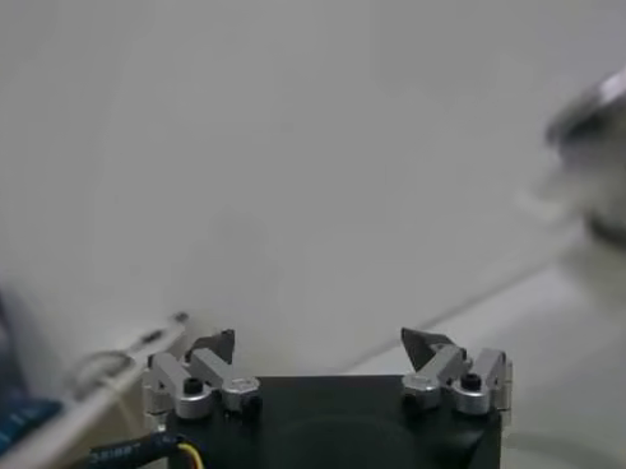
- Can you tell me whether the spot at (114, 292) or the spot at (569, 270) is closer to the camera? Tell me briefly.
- The spot at (569, 270), it seems.
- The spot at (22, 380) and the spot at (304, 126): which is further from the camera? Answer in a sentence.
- The spot at (22, 380) is further away.
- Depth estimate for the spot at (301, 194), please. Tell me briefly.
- 0.649 meters.
